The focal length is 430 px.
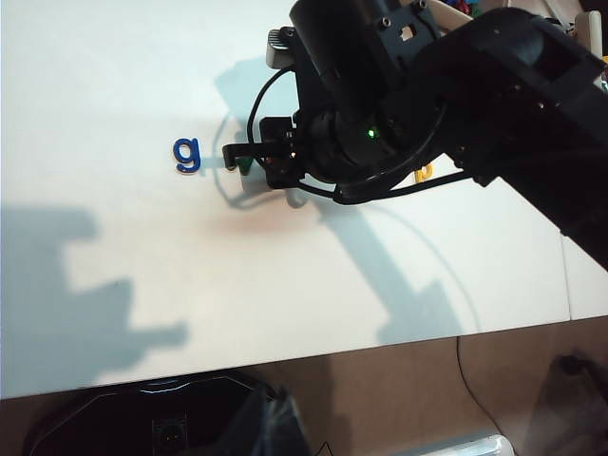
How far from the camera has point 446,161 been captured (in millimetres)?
538

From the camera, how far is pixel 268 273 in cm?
42.7

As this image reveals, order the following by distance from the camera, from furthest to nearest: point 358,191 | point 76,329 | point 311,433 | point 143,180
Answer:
1. point 311,433
2. point 143,180
3. point 76,329
4. point 358,191

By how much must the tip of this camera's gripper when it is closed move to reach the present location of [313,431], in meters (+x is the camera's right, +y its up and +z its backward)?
(0.014, -0.466, -0.982)

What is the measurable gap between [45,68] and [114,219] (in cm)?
14.1

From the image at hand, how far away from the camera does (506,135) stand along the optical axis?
19.0 cm

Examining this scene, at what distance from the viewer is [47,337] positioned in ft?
1.136

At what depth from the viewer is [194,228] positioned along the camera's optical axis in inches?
15.85

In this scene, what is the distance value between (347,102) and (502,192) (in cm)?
38.9

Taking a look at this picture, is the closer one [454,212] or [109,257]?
[109,257]

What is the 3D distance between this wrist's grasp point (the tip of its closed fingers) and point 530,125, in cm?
15.6

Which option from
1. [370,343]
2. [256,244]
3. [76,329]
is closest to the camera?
[76,329]

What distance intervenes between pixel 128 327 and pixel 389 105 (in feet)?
0.937

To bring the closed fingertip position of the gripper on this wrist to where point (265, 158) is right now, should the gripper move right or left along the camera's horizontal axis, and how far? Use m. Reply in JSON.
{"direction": "left", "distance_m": 0.029}

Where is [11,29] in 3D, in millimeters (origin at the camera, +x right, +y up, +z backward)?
(-253, 168, -362)

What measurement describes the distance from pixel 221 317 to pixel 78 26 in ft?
0.955

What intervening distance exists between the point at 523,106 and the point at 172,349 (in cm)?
33.3

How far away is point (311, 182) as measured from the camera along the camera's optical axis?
45.5 centimetres

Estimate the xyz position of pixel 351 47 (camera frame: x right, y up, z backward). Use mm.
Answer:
(21, 101, -239)

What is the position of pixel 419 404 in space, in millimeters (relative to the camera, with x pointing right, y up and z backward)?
(300, -490, -1212)

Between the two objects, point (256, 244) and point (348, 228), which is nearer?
point (256, 244)

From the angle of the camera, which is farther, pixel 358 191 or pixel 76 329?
pixel 76 329

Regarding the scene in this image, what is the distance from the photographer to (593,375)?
152.1 cm

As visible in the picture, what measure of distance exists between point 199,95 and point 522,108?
32.1 cm

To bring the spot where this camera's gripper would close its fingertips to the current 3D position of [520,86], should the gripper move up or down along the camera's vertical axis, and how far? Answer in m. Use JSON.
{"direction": "up", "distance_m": 0.096}

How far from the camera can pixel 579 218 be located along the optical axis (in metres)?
0.187

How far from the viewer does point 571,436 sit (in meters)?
1.443
